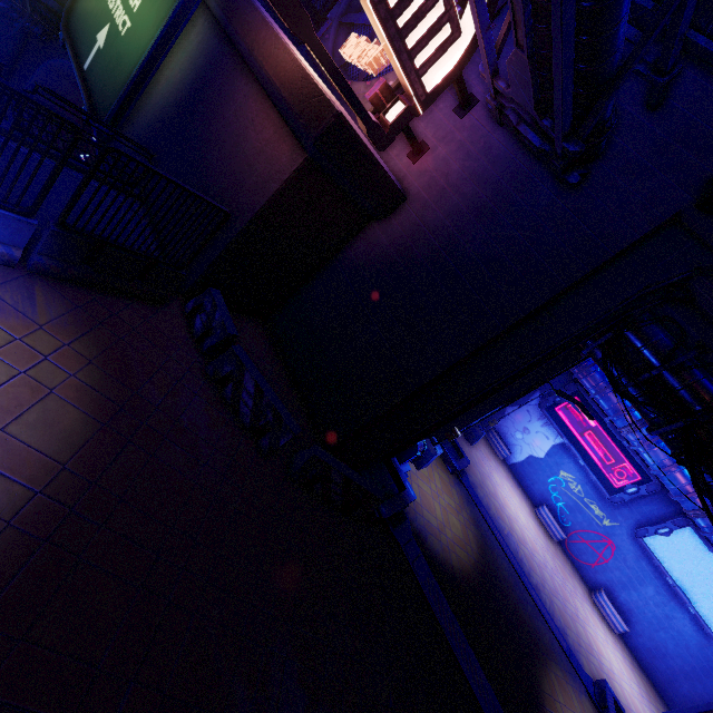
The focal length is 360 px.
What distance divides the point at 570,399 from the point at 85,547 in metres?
12.9

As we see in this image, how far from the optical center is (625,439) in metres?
22.2

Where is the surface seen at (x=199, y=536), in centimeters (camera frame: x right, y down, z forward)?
(-257, 296, 586)

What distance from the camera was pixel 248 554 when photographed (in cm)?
634

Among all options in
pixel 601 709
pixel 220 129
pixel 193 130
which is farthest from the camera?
pixel 601 709

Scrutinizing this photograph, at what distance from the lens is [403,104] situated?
26.9 ft

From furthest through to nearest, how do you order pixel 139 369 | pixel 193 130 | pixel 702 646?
1. pixel 702 646
2. pixel 193 130
3. pixel 139 369

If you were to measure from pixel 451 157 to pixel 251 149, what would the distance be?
499cm

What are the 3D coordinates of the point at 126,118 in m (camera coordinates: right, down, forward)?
(-7.04, -7.28, 10.91)

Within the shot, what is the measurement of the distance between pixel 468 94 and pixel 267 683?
41.0ft

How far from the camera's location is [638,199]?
23.2 ft

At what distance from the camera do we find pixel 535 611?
14492 millimetres

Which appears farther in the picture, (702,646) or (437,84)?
(702,646)

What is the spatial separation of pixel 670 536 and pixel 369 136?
27294 millimetres

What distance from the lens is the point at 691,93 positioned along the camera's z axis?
6.84m

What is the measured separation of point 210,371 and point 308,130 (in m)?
5.50

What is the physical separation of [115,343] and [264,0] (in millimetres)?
13623

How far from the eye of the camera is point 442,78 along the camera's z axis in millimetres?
7898

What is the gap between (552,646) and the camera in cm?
1370

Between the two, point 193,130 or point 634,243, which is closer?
point 634,243

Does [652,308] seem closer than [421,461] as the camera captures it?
Yes

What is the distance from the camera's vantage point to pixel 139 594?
188 inches

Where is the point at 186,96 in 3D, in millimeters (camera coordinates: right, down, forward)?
(-4821, -7382, 10117)
